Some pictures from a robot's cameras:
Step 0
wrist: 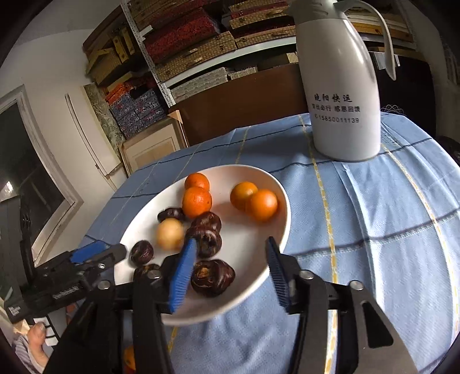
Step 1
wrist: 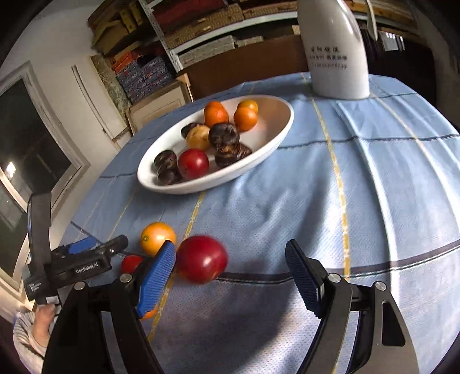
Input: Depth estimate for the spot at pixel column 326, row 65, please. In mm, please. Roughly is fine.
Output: 233
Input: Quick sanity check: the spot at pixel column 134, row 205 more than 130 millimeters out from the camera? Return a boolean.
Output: true
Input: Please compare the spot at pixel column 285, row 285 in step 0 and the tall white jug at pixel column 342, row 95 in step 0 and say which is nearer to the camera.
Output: spot at pixel column 285, row 285 in step 0
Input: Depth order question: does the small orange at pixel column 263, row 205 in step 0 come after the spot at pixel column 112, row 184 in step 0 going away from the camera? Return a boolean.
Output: false
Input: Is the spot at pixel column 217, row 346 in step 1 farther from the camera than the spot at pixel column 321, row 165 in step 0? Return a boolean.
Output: false
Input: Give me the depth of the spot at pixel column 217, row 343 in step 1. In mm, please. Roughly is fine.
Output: 98
